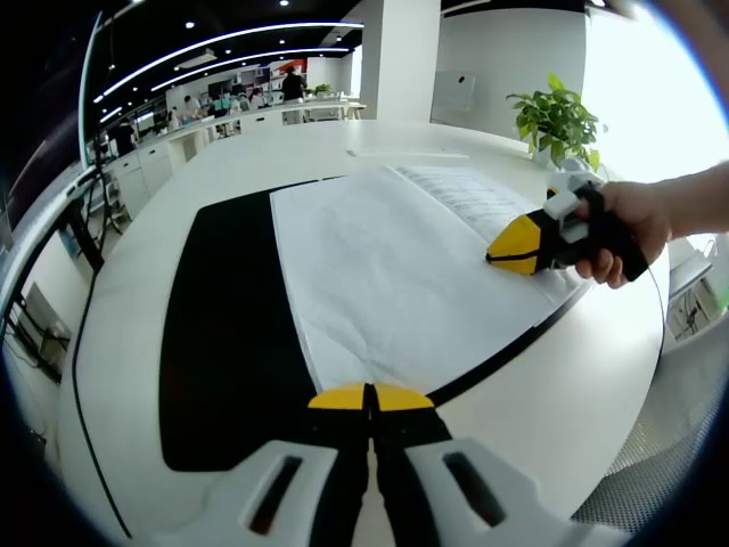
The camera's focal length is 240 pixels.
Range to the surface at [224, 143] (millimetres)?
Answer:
648mm.
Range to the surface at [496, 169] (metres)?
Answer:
0.460m.
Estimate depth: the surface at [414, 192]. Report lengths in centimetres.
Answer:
28.6cm.
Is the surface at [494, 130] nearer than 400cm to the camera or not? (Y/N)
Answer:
Y.
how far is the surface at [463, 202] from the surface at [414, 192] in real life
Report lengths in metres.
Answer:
0.064m.
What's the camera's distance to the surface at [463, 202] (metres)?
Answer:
0.275m.
